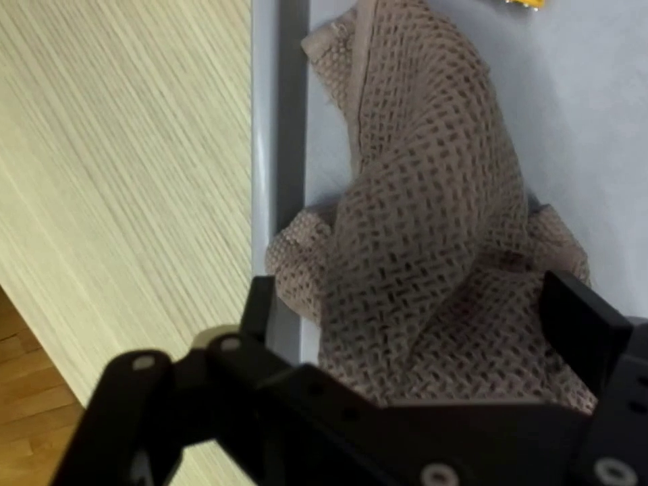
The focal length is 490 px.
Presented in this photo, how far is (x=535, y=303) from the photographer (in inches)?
6.13

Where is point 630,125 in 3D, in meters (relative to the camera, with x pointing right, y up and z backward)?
(0.116, 0.044, -0.187)

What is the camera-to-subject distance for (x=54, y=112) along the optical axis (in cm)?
25.0

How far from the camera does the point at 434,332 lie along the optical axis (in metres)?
0.154

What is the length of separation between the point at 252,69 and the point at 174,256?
108 millimetres

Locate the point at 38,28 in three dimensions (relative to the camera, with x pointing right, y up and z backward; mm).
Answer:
(-140, 105, -238)

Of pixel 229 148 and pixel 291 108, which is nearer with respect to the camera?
pixel 291 108

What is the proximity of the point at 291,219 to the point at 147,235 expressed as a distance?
0.276 ft

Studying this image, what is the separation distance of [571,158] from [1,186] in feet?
0.945

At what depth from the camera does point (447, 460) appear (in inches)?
2.84

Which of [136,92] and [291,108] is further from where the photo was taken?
[136,92]

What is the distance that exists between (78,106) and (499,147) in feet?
0.668

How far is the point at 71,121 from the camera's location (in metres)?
0.249

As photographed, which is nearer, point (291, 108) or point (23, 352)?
point (291, 108)

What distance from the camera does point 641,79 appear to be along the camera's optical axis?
0.182 metres

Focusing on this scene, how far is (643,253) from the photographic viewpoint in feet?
0.656

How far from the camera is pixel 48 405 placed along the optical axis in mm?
1373

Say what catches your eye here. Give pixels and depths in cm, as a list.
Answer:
- tray (264, 135): 20.8 cm
